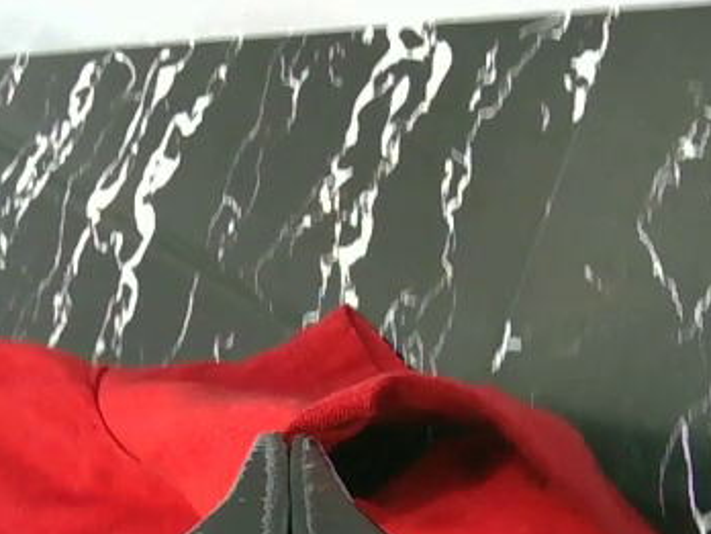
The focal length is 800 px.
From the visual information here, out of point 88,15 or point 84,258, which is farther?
point 88,15

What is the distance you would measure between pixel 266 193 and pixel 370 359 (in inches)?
4.90

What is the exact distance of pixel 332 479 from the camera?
0.388 feet

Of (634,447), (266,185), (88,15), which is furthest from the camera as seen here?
(88,15)

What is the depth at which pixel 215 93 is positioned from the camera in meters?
0.42

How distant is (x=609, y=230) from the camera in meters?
0.27

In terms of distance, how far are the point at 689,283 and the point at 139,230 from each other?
26.8cm

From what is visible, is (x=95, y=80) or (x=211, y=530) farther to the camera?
(x=95, y=80)

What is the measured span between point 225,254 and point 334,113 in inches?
3.15

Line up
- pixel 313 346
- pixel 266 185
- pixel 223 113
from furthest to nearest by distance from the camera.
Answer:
pixel 223 113 → pixel 266 185 → pixel 313 346

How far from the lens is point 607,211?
277mm

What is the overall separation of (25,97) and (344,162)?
29.4 cm

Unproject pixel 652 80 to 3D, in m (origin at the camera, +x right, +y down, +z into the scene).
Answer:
(0.101, -0.063, 0.288)

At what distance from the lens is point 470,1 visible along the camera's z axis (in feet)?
1.11

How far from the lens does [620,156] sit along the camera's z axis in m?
0.28

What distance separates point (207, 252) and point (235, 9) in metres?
0.12

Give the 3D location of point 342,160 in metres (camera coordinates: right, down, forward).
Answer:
(-0.006, -0.045, 0.353)

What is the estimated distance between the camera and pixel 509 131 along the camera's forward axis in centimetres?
31.2

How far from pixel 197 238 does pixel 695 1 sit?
8.95 inches

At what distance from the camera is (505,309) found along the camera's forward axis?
282 millimetres

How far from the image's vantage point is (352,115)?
36.1cm

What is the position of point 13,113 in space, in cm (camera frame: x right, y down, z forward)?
(-23.2, -10.4, 53.8)

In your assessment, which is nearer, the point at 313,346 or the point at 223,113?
the point at 313,346
